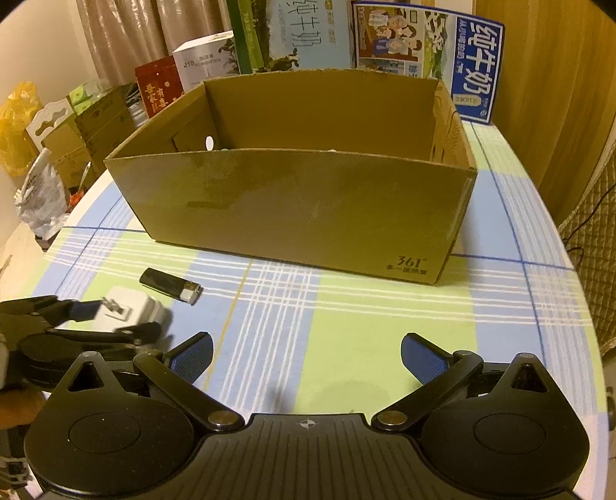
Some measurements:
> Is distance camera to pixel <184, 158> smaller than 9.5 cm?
nope
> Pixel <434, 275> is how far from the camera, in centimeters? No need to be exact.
The camera is separated from pixel <434, 275> by 24 cm.
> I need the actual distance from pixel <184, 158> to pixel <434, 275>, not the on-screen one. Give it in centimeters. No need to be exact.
Measured point to point, pixel <184, 158> and pixel <434, 275> are 23 cm apart.
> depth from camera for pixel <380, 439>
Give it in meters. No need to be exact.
Pixel <380, 439> sits 0.05 m from the camera.
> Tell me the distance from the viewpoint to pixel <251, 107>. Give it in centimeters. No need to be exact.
Measured from the camera, pixel <251, 107> is 36 cm away.
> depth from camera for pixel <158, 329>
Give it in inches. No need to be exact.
Looking through the camera, pixel <158, 329> is about 9 in away.
